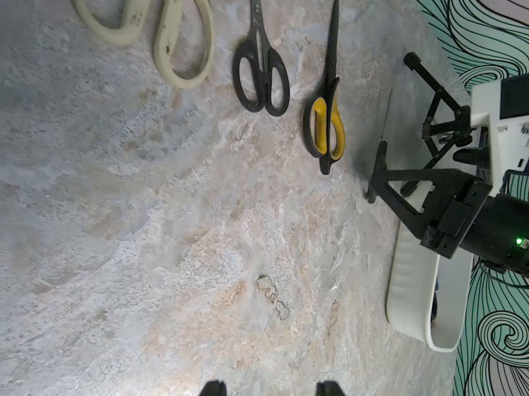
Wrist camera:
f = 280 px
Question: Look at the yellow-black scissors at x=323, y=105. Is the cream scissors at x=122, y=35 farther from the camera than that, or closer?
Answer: closer

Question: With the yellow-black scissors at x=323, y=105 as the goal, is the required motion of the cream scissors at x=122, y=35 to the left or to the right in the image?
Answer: right

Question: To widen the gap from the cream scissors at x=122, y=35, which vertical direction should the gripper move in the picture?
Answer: down

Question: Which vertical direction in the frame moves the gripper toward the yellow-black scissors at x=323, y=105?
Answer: up

